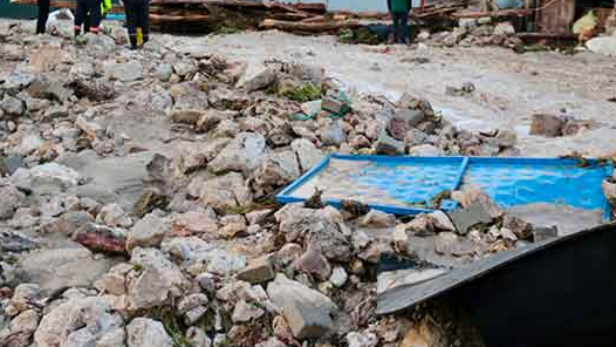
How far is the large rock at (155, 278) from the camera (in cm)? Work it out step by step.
Endpoints: (148, 247), (148, 309)
Physical size ≈ 30.7 cm
Size in the image = 309 − 247 = 62 px
Focal length ≈ 750 px
Depth = focal length × physical size / size in the image = 750 × 30.7 / 62 = 371.4 cm
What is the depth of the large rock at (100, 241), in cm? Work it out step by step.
Endpoints: (74, 234), (127, 247)
Physical size ≈ 34.4 cm
Size in the image = √((127 − 74)² + (247 − 234)²) = 55 px
Depth = focal length × physical size / size in the image = 750 × 34.4 / 55 = 469.1 cm
